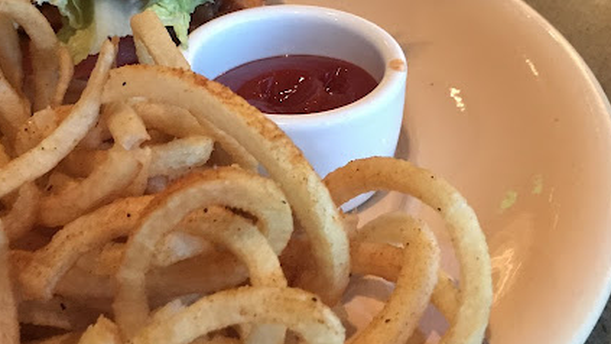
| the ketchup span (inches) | 2 |
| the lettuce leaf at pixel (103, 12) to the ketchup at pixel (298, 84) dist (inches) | 3 |
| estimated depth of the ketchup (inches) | 17 |
